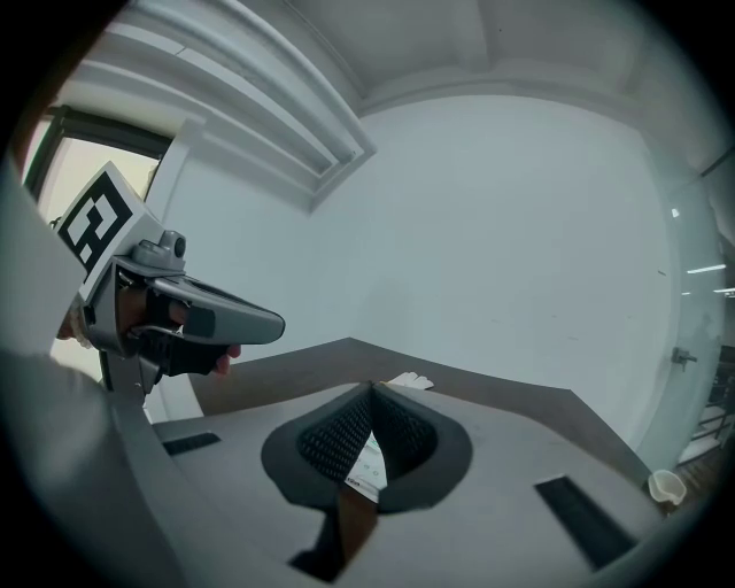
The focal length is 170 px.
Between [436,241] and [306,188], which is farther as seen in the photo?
[306,188]

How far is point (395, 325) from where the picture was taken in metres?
0.939

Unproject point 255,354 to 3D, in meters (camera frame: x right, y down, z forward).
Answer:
(-0.792, 0.403, 1.047)

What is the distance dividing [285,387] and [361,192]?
3.963 feet

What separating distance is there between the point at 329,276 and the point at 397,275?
50.1cm

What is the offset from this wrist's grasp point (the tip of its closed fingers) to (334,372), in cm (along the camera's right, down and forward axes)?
(-11.9, 22.3, 48.5)

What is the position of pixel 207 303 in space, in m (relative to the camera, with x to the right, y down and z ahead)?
(-0.091, 0.004, 0.077)

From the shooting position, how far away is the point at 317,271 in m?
1.246

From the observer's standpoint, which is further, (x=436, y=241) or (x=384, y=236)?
(x=384, y=236)

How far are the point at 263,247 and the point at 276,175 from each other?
544 millimetres

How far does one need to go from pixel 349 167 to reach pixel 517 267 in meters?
1.326

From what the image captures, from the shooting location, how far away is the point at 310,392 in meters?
0.449

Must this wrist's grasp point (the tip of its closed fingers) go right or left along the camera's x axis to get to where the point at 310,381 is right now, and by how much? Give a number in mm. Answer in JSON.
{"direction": "left", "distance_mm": 181}

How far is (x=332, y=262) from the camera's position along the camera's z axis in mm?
1181

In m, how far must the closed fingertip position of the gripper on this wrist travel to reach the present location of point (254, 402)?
0.431

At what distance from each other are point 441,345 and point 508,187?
906 mm

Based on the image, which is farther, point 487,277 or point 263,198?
point 263,198

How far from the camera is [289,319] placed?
1281 mm

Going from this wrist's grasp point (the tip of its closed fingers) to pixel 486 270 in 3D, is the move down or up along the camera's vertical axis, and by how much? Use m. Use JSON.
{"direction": "up", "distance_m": 0.177}

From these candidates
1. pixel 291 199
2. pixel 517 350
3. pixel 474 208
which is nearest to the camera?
pixel 517 350

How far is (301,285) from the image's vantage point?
133.3 cm

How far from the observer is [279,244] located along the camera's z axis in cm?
114.1

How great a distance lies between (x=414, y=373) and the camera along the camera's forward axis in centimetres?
63.8

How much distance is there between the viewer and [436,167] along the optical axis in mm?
864

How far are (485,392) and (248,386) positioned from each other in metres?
0.799

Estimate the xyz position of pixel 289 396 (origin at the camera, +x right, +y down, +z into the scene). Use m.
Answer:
(-0.216, 0.273, 0.410)

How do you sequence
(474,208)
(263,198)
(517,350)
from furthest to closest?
(263,198)
(474,208)
(517,350)
